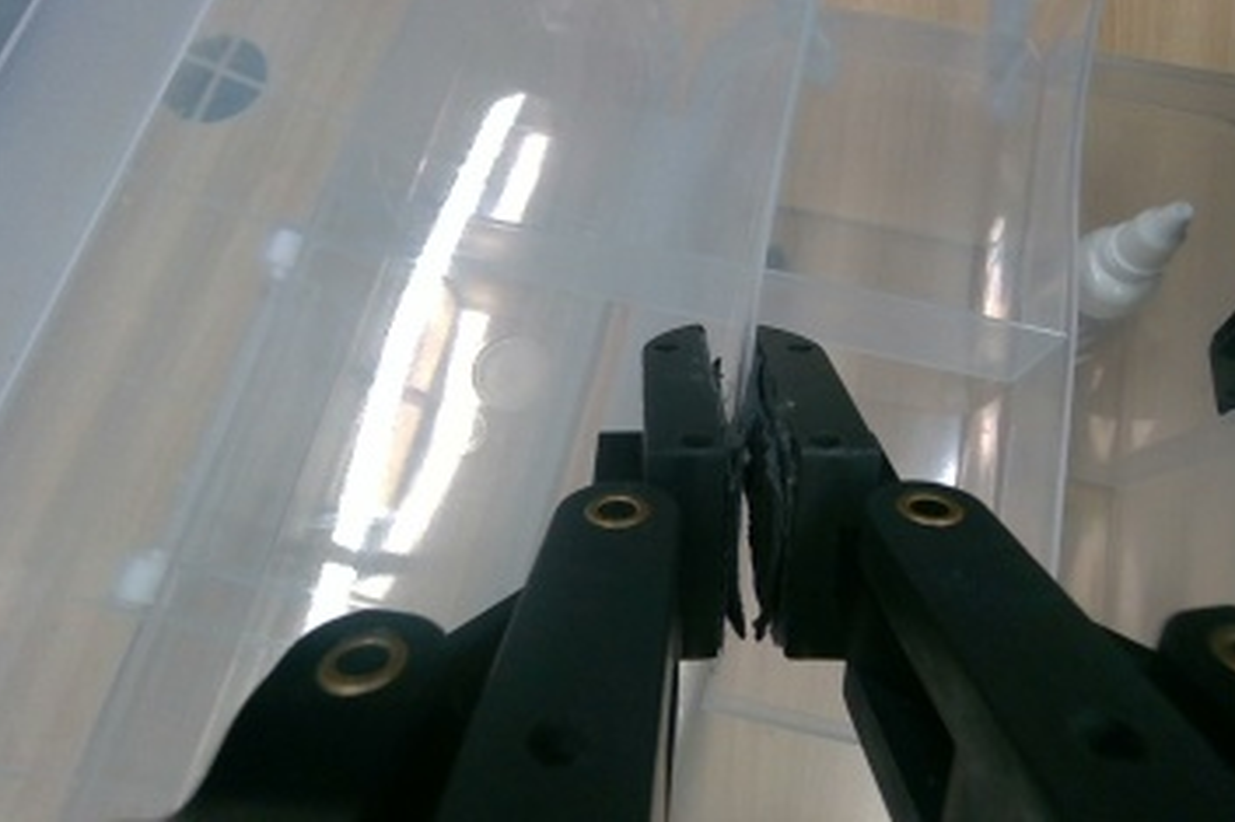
(1) How wide is the small white bottle seen at [1131, 257], for grasping purposes?
Solution: ~1.1 inches
(2) Tell me the distance between the camera and the small white bottle seen at [1131, 257].
Solution: ~9.6 inches
(3) Can you estimate how long the small white bottle seen at [1131, 257] is?
Solution: ~1.8 inches
